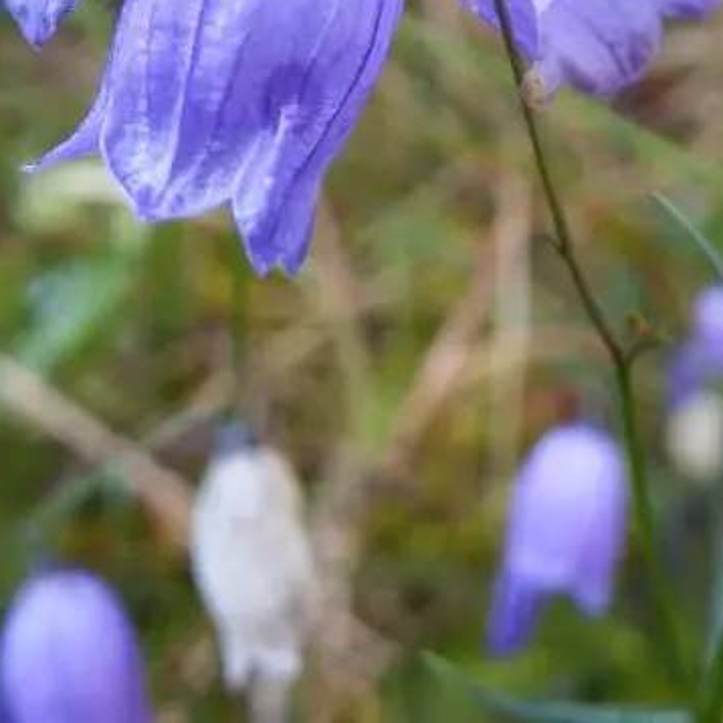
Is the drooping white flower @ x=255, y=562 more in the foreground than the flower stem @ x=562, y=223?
no
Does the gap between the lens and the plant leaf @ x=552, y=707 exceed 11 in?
no
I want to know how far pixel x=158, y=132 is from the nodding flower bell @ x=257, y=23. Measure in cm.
That's roughly 0.7 cm.
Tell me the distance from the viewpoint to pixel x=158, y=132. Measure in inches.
It's about 5.4 in away.
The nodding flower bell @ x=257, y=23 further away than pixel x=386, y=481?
no
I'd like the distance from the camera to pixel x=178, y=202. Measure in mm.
I'd estimate 137 mm.
